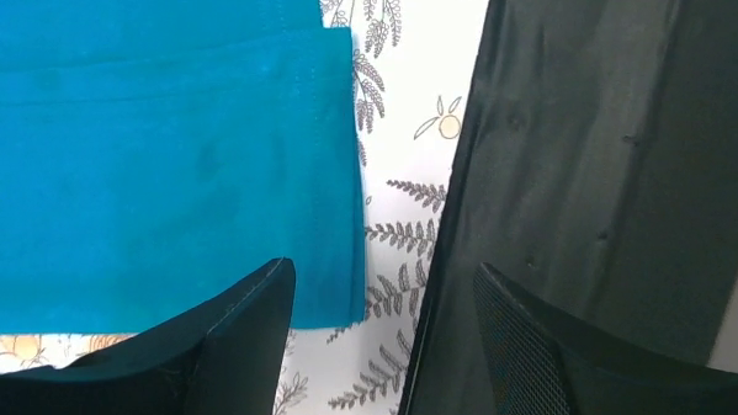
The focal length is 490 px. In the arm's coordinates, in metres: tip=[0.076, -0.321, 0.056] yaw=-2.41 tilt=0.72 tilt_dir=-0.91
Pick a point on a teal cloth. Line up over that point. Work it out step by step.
Teal cloth: at (179, 134)
Where the gripper would land: (375, 245)
Gap right in the picture ~ -0.071 m
Gap up in the picture ~ 0.042 m
Picture right, in the arm's axes = (cos(yaw), sin(yaw)) = (cos(-2.41), sin(-2.41)) = (-0.744, -0.668)
Picture up, in the arm's axes = (-sin(yaw), cos(yaw)) = (0.668, -0.744)
Move = gap right * picture right + gap up * picture up = -0.071 * (-0.744, -0.668) + 0.042 * (0.668, -0.744) = (0.081, 0.016) m
New position = tip + move = (0.076, -0.321) + (0.081, 0.016) = (0.157, -0.305) m
Distance to move = sqrt(0.081**2 + 0.016**2) = 0.083 m
Lined up to begin with (within 0.02 m)? 0.083 >= 0.02, so no
